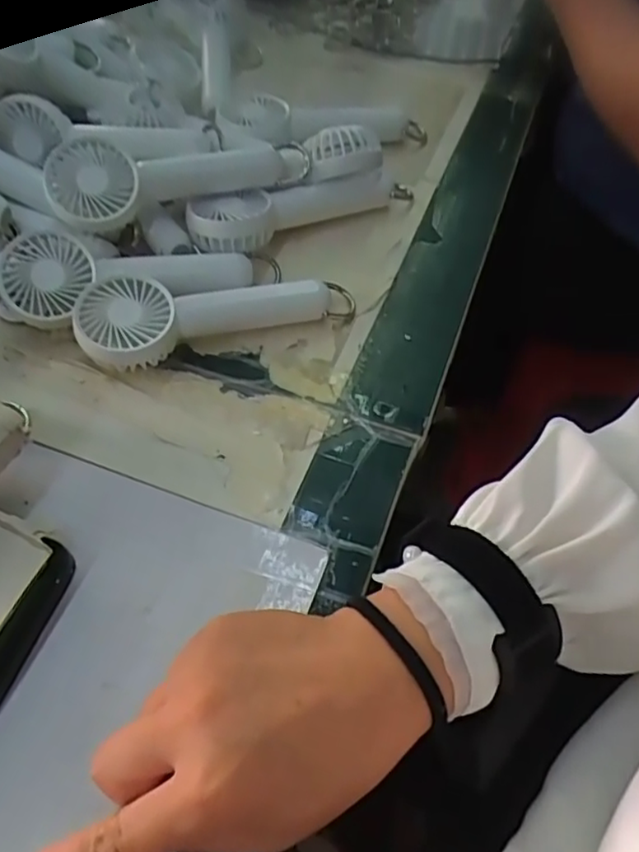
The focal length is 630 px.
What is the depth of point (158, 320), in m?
0.360
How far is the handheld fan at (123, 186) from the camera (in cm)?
40.6
